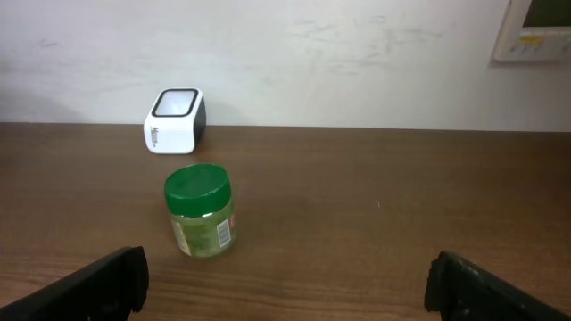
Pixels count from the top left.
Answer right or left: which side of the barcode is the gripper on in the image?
right
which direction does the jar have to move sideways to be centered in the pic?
right
